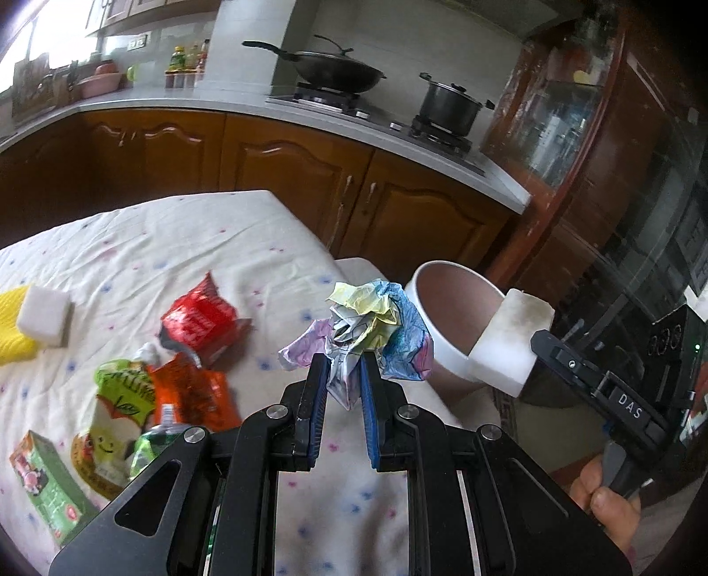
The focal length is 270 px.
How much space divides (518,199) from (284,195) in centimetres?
72.5

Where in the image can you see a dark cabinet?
[620, 177]

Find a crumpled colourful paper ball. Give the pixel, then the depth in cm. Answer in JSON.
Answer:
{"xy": [363, 324], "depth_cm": 12.1}

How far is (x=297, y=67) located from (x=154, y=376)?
3.203ft

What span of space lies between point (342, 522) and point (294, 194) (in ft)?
2.646

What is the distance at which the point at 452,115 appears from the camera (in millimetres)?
737

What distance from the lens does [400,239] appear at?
2.736ft

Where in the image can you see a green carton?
(49, 483)

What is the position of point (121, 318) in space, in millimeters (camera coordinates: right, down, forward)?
(-223, 27, 211)

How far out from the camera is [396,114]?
1.023 meters

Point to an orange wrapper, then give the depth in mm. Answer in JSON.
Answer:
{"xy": [195, 390], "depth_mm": 155}

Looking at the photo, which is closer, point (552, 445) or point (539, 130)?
point (539, 130)

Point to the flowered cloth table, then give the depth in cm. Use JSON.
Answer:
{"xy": [177, 248], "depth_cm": 30.1}

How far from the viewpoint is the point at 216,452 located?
65mm

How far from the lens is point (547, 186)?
0.614 meters

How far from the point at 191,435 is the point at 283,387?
162 mm

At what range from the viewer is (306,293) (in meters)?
0.310

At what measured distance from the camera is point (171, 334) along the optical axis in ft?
0.579

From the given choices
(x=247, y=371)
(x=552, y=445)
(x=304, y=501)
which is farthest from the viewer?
(x=552, y=445)

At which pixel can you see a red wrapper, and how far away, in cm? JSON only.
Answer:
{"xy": [204, 319], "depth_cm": 19.0}

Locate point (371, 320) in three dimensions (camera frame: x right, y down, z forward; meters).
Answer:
(0.014, 0.013, 0.122)

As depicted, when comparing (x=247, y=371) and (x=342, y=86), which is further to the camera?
(x=342, y=86)

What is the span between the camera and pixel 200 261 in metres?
0.298
